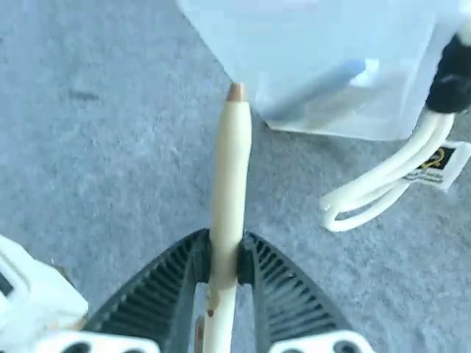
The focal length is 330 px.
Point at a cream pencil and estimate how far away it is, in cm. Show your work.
Pixel: (229, 169)
Opposite edges: (213, 217), (243, 220)
Size in the image = sqrt((243 - 213)^2 + (220 - 217)^2) = 30 px
Actual size: about 1.1 cm
Distance from the camera = focal length * actual size / size in the image = 330 * 1.1 / 30 = 12.1 cm
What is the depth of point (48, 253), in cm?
25.9
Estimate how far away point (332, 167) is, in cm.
30.4
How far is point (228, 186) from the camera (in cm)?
11.3
